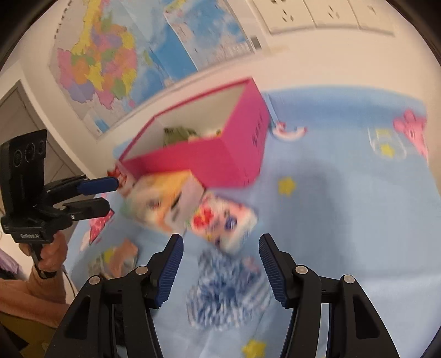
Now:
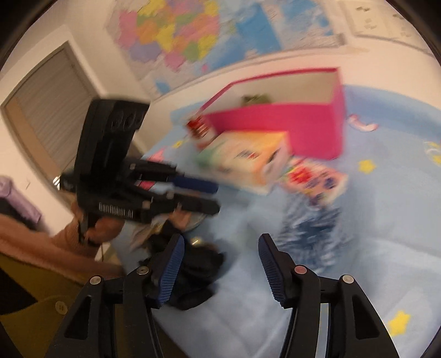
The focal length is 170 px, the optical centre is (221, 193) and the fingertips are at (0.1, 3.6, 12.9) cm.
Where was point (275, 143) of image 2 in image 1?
[176, 188]
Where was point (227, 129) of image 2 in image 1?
[144, 173]
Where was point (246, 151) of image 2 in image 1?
[152, 200]
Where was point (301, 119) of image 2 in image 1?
[198, 156]
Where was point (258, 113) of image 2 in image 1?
[166, 154]
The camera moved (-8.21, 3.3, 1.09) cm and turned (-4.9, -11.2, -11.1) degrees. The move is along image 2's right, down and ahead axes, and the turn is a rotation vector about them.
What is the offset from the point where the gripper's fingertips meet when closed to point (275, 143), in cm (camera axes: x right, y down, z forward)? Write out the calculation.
In image 1: (176, 188)
Lens distortion: too large to triangulate
Depth by eye ≈ 21.7 cm
Right of the camera ≈ 7.4 cm
Down from the camera ≈ -6.9 cm
Offset = (right, down, depth) − fingertips = (7.4, -6.9, 21.7) − (0.1, 3.6, 12.9) = (7.3, -10.5, 8.8) cm
Is that point where the fingertips would close? no
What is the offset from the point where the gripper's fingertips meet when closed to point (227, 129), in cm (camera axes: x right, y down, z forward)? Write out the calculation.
In image 1: (144, 173)
Lens distortion: too large to triangulate
Depth by eye ≈ 29.8 cm
Right of the camera ≈ 1.1 cm
Down from the camera ≈ -11.9 cm
Offset = (right, down, depth) − fingertips = (1.1, -11.9, 29.8) − (0.1, 3.6, 12.9) = (1.0, -15.5, 16.9) cm
Is that point where the fingertips would close? no
